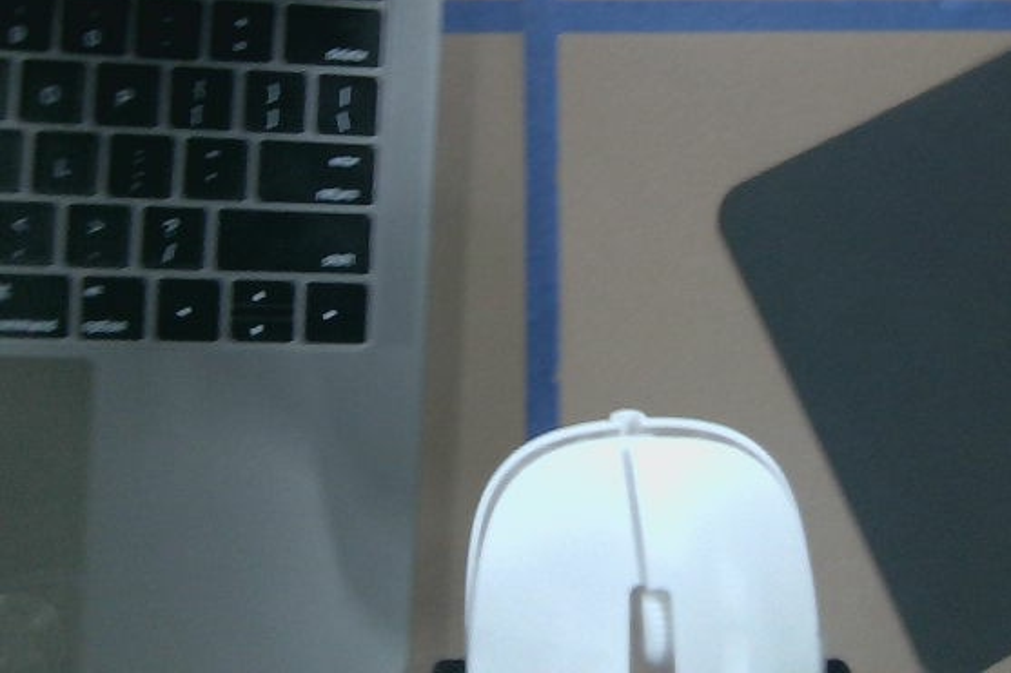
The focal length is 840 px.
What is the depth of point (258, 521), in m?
0.229
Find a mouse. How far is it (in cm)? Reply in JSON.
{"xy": [639, 541], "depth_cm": 15.7}
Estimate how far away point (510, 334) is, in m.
0.243
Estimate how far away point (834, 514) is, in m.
0.252
